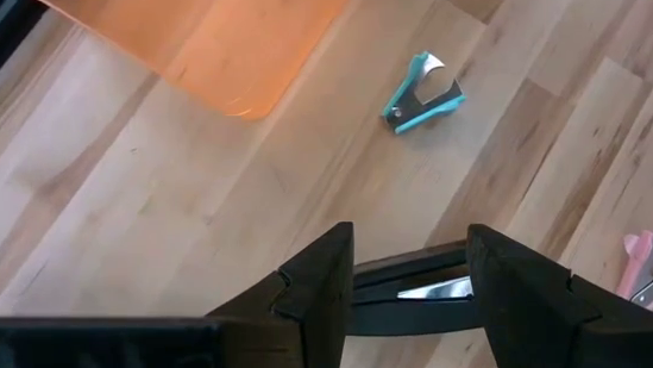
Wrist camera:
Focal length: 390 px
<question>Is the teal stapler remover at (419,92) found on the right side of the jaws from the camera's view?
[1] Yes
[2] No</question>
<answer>1</answer>
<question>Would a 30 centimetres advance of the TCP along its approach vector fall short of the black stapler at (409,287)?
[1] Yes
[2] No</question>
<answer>2</answer>
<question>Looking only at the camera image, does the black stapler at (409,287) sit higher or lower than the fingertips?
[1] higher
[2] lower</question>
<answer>2</answer>
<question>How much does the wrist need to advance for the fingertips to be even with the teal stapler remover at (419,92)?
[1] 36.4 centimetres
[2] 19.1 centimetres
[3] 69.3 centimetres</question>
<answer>2</answer>
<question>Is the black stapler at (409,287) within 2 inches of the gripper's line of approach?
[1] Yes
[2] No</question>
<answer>2</answer>
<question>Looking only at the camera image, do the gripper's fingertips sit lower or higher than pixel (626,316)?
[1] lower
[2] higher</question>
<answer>2</answer>
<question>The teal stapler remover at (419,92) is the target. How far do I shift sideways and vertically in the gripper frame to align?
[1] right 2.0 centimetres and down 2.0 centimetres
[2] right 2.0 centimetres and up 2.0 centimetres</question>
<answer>2</answer>
